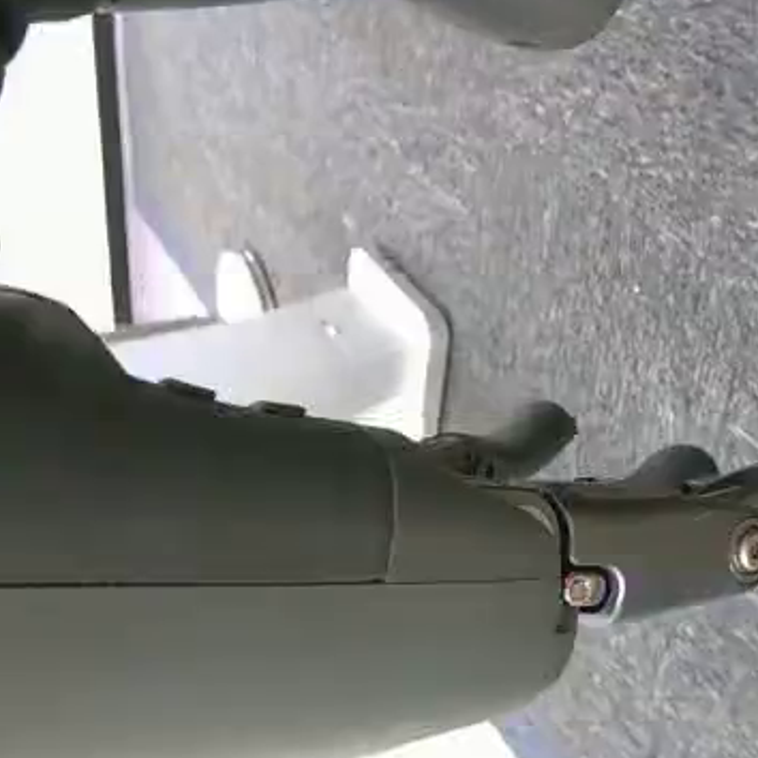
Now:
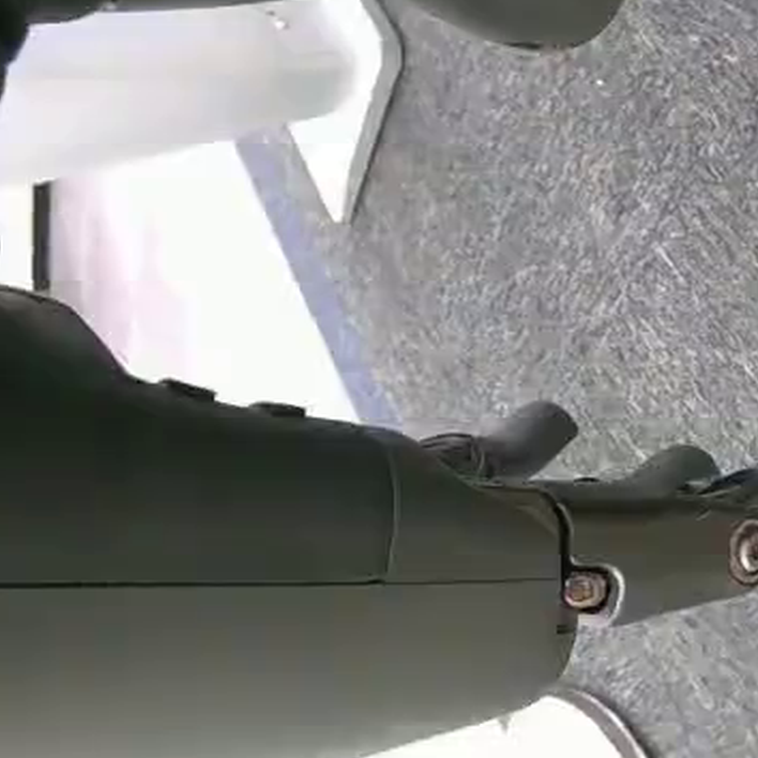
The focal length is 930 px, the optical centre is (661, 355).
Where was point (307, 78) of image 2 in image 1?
[365, 371]
